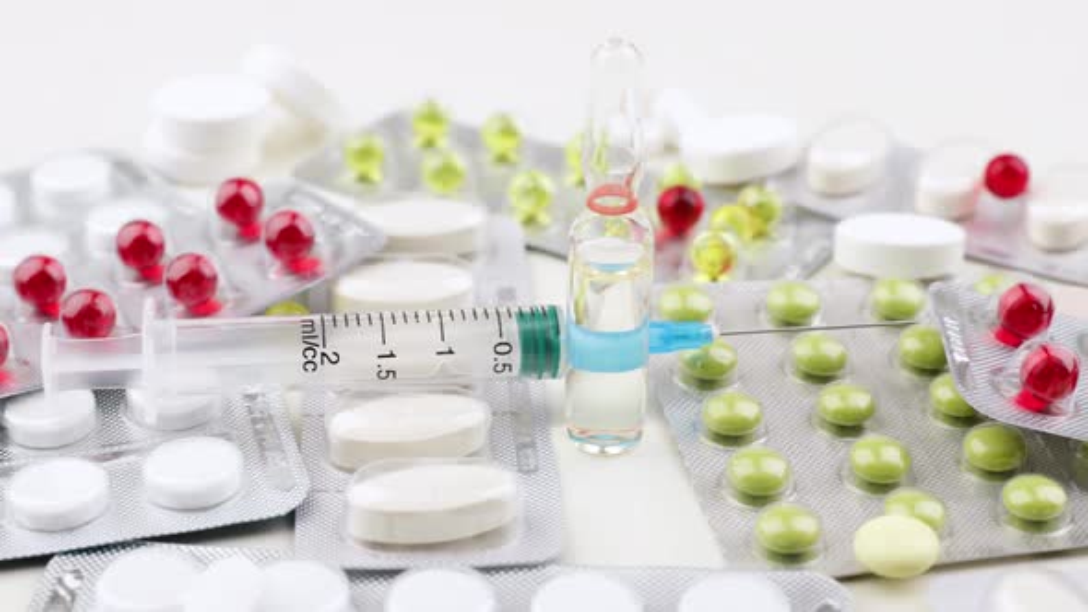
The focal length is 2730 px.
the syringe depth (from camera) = 35.7 cm
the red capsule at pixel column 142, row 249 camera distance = 38.3 cm
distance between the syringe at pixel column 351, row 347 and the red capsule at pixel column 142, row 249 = 4.2 cm
